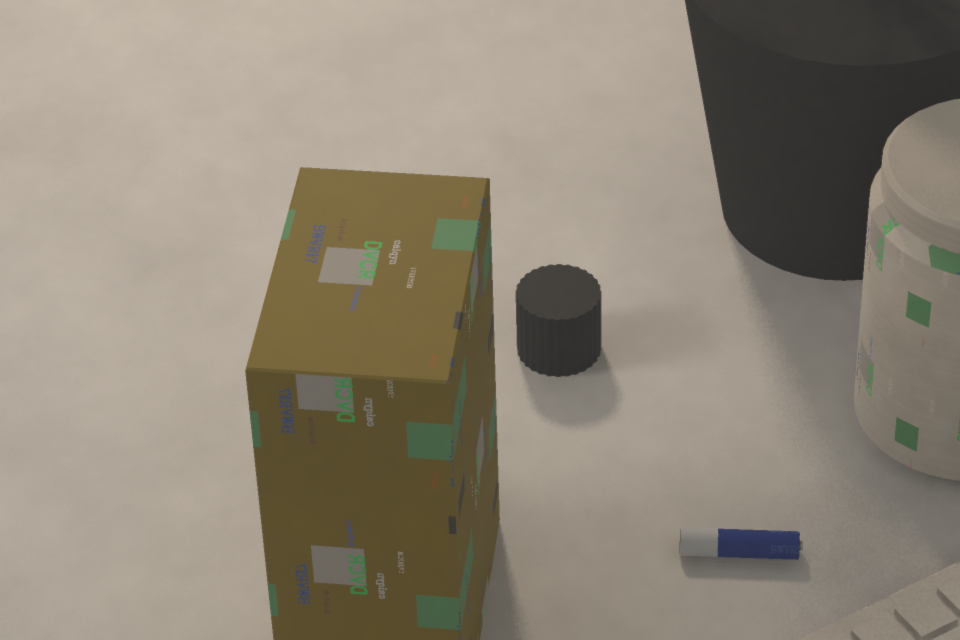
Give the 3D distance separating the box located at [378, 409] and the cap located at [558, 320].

It comes to 225 mm.

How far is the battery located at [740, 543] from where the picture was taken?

Around 1092 mm.

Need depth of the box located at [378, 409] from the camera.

Estimated at 942 mm.

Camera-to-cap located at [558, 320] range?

1156 mm, roughly.

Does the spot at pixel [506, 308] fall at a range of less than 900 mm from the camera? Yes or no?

No

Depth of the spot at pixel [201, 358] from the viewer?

Looks like 1189 mm.

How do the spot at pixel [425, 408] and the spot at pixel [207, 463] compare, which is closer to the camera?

Should be the spot at pixel [425, 408].

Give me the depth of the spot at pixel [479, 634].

About 1068 mm from the camera.

